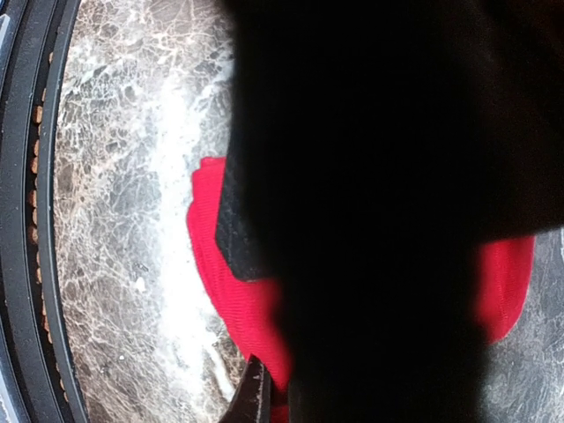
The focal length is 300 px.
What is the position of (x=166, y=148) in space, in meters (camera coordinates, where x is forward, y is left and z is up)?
(0.089, 0.033, 0.020)

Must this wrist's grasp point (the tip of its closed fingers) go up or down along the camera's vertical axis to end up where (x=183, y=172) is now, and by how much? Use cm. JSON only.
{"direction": "up", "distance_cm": 4.2}

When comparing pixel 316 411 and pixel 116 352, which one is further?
pixel 116 352

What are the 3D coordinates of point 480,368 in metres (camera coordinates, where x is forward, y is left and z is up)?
(0.096, -0.089, -0.067)

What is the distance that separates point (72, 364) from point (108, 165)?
3.51 inches

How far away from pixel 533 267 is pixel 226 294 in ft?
0.407

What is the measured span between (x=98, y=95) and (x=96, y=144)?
1.7 centimetres

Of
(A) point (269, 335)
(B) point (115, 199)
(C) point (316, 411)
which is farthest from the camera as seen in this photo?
(B) point (115, 199)

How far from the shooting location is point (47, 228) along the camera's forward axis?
92mm

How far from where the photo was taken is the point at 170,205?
0.091 m

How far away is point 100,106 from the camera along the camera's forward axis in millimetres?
87

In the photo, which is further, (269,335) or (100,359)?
(100,359)

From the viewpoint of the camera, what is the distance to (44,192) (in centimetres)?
9.0

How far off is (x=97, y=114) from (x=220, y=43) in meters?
0.048

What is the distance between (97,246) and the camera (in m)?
0.093

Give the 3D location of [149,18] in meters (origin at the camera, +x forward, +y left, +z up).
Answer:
(0.083, 0.042, 0.066)

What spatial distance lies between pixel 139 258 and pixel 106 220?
0.018 meters

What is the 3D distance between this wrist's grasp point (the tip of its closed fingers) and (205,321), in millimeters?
30

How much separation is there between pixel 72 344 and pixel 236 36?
0.436ft

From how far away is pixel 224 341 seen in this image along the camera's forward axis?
9.8 centimetres

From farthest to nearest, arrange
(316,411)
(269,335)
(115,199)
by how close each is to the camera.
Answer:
1. (115,199)
2. (269,335)
3. (316,411)

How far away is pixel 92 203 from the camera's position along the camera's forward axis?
91 millimetres

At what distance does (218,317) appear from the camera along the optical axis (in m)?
0.097

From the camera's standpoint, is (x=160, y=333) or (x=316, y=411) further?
(x=160, y=333)

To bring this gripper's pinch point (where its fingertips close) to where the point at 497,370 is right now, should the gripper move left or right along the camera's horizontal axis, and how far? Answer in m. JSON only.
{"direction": "right", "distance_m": 0.103}

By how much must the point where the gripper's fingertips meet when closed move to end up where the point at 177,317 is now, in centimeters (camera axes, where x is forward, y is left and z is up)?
(1.6, 3.4, -0.6)

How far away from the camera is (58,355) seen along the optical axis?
0.328 feet
